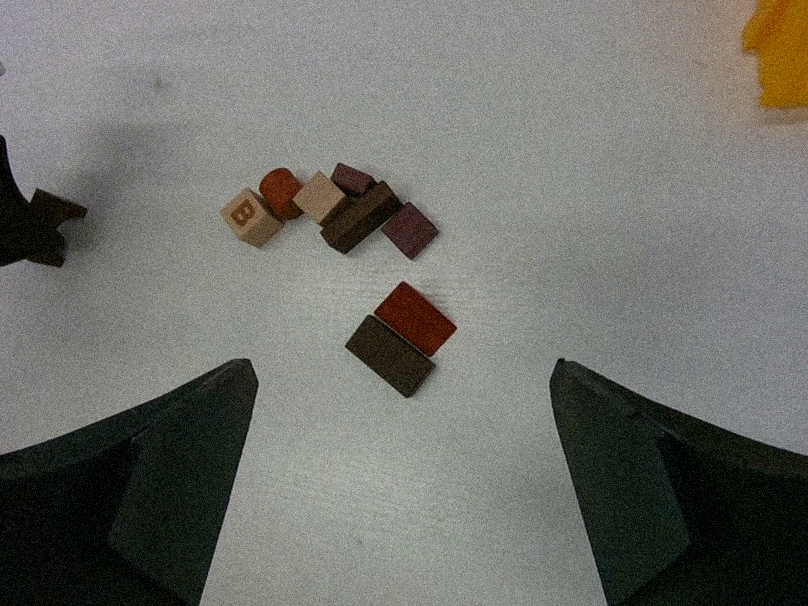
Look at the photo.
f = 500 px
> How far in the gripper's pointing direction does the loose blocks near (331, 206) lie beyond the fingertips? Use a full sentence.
Only counting the approach direction, the loose blocks near (331, 206) is forward of the fingertip plane by 20.2 cm.
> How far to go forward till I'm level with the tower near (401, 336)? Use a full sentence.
The tower near (401, 336) lies ahead of the gripper tips, along the gripper axis, by 12.4 cm.
